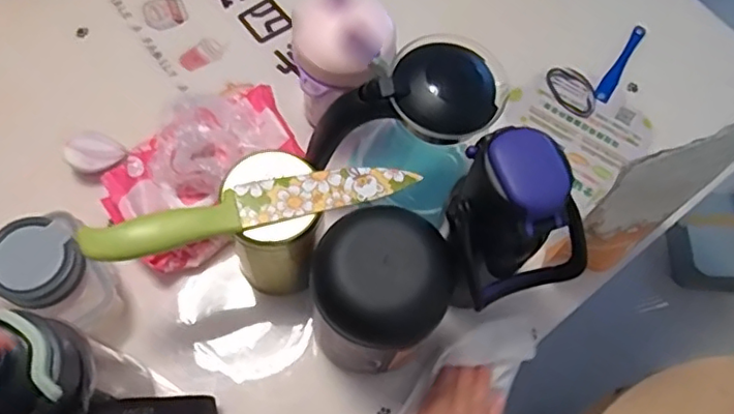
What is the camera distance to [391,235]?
0.471m

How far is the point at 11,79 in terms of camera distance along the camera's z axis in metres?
0.685

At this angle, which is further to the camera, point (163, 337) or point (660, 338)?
point (660, 338)

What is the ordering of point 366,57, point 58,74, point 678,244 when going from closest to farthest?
point 366,57, point 58,74, point 678,244

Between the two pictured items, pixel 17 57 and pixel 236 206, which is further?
pixel 17 57

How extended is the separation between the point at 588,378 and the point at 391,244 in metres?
1.151

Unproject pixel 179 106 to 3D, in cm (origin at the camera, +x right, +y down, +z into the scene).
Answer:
(-17.4, -9.3, 58.4)

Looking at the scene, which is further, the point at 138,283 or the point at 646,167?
the point at 138,283

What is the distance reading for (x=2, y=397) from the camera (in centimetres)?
36.3

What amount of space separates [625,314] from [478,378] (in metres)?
0.973

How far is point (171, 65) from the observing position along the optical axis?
714 millimetres

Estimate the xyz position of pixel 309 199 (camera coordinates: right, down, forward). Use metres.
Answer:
(-0.045, -0.006, 0.494)

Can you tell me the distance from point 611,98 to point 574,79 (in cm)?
4.8

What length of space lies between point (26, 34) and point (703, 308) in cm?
136.9

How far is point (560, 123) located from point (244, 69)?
362mm

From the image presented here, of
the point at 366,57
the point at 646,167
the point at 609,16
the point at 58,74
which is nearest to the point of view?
the point at 646,167

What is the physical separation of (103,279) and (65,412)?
0.576 feet

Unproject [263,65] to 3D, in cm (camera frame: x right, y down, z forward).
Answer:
(-11.8, -16.0, 71.7)

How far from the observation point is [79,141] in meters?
0.636

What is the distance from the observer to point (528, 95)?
72.1 centimetres

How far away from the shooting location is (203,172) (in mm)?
571

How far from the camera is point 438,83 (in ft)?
1.729

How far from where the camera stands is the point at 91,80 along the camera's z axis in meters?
0.696
